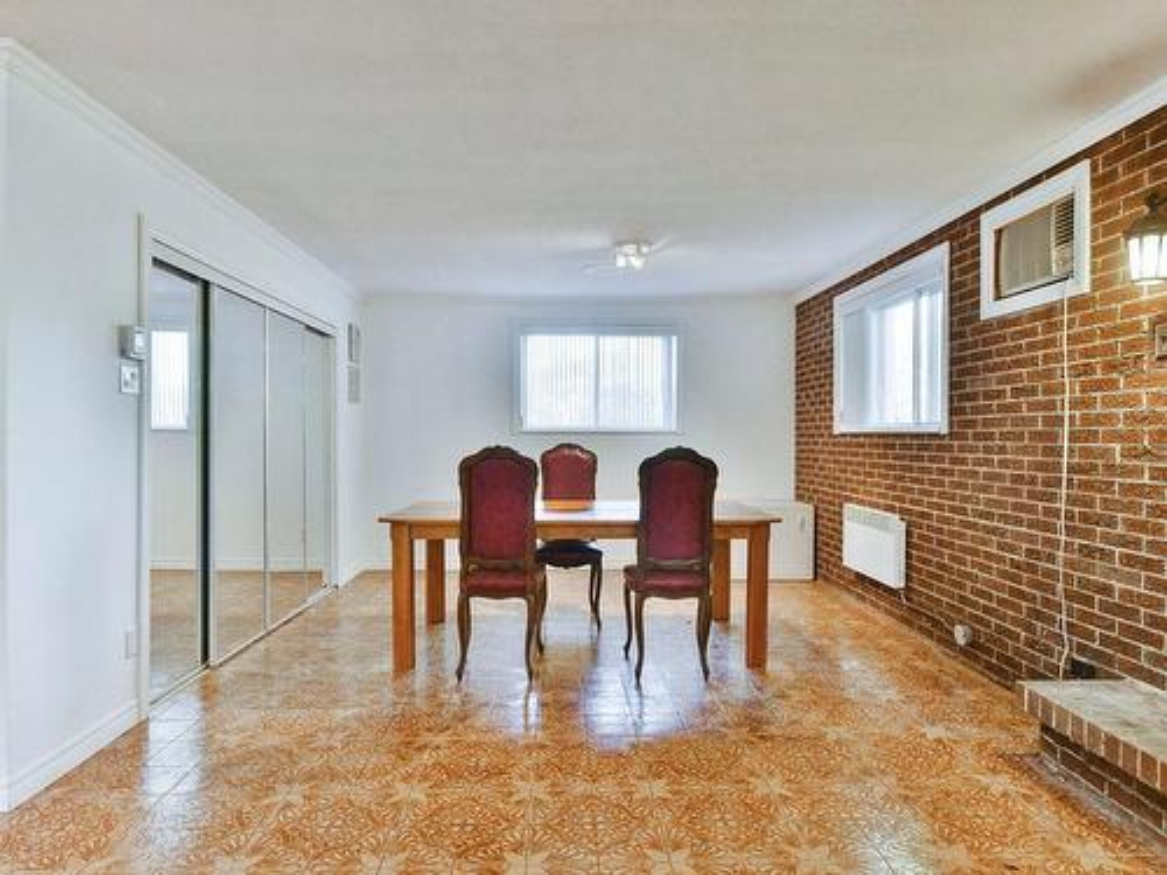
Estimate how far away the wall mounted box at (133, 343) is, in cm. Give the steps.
Opposite edges: (133, 325), (133, 361)
Actual size: about 13.5 cm
Apparent size = 361 - 325 = 36 px
Focal length: about 750 px
Distance from the camera = focal length * actual size / apparent size = 750 * 13.5 / 36 = 281.2 cm
